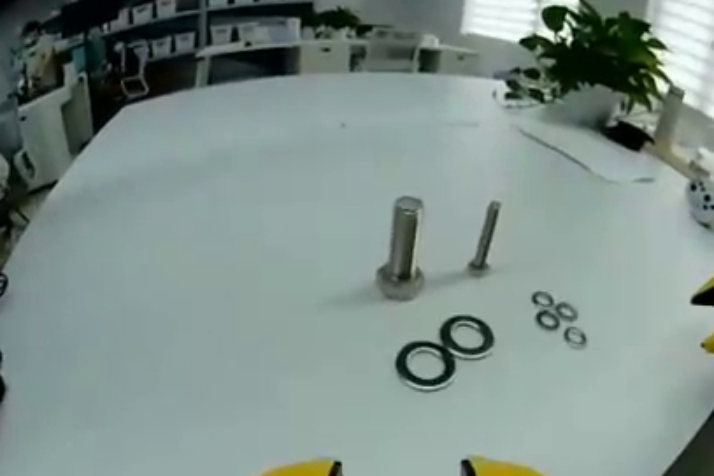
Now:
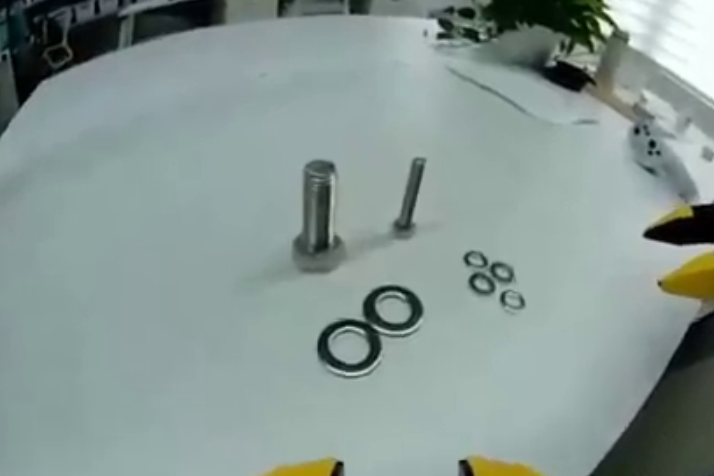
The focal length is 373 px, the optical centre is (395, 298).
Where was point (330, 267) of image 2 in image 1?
[410, 296]
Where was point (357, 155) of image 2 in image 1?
[437, 200]
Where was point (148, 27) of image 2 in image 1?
[223, 70]
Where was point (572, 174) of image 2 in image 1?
[632, 228]
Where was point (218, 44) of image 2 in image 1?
[296, 92]
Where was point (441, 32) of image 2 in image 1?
[508, 92]
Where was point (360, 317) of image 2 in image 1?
[436, 340]
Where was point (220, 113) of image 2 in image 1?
[304, 154]
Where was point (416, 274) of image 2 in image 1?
[488, 308]
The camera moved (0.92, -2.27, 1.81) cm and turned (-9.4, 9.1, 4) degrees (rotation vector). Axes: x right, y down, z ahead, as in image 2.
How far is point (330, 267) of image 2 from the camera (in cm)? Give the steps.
Match in image 1: (410, 296)
Lens distortion: small
With the camera's turn undone = (410, 296) rotated by (9.4, -9.1, -4) degrees = (348, 235)
Shift in y = 235 - 267 = -32 px
Pixels from centre = 235 - 298 = -63 px
Depth = (focal length * move down - pixels from centre * move ahead) / shift = (373 * (-2.27) - (-63) * 1.81) / (-32) = (-846.71 - (-114.03)) / (-32) = -732.68 / (-32) = 22.9 cm
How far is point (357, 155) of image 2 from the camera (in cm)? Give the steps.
Match in image 1: (437, 200)
Lens distortion: too large to triangulate
Depth by eye ~ 33.1 cm
